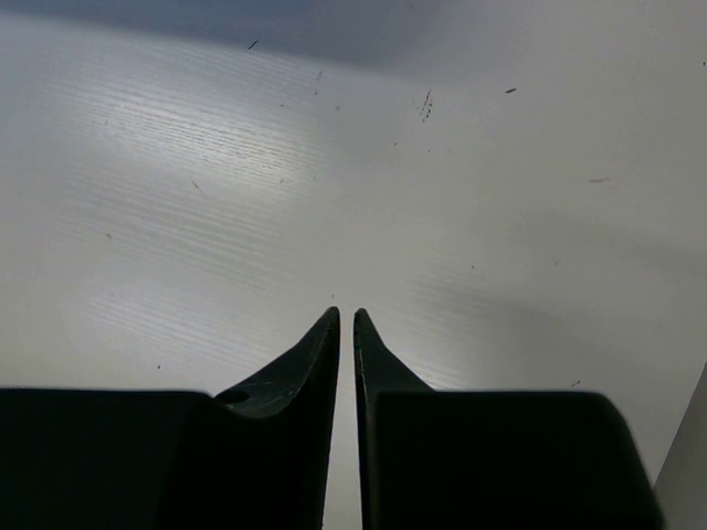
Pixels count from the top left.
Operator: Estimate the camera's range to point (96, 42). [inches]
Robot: 10.9 inches
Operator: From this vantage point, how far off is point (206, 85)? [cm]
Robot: 27.8 centimeters
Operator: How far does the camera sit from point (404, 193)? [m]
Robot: 0.284 meters
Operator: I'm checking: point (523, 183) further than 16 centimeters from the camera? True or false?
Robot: true
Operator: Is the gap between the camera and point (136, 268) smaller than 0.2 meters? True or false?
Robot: false
